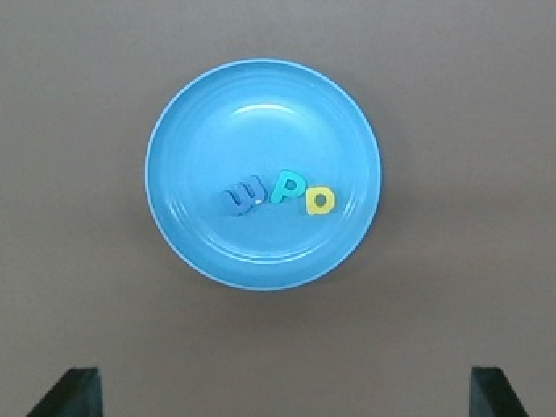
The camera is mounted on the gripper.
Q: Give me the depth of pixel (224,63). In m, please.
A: Approx. 0.531m
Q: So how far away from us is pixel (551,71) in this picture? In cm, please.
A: Approx. 51.7cm
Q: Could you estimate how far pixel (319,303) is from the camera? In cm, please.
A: Approx. 57.4cm
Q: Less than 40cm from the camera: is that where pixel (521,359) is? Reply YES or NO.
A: NO
